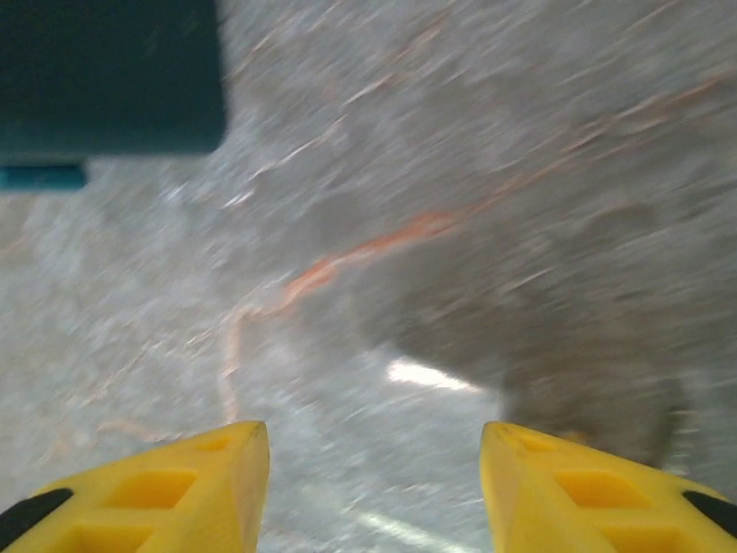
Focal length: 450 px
Operator: Which is the more distant of the key at (40, 175) and pixel (529, 335)?
Robot: key at (40, 175)
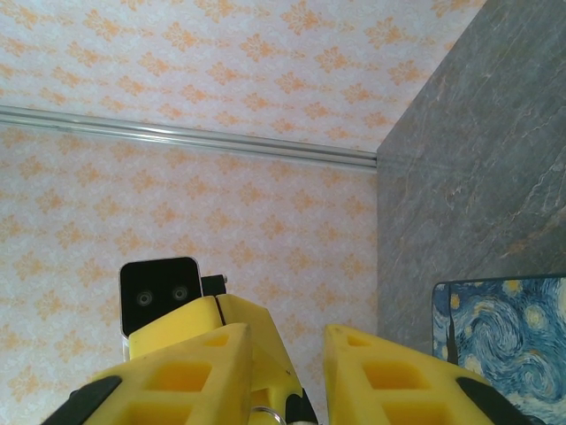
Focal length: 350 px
Operator: Which is the more distant of pixel (524, 105) and the padlock at (302, 411)?
Robot: pixel (524, 105)
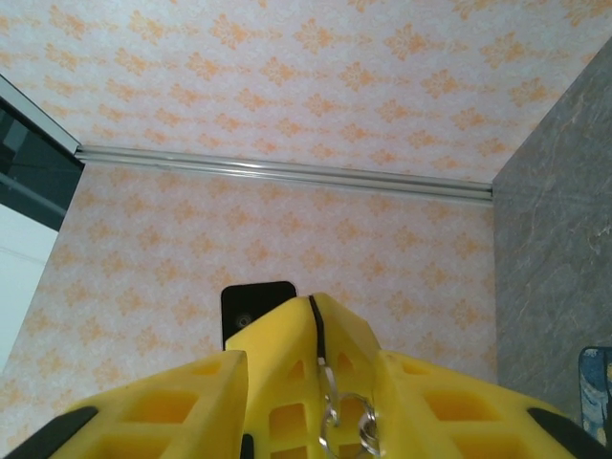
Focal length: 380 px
Operator: Which is the more distant of pixel (513, 270) and the table at (411, 258)?
Robot: table at (411, 258)
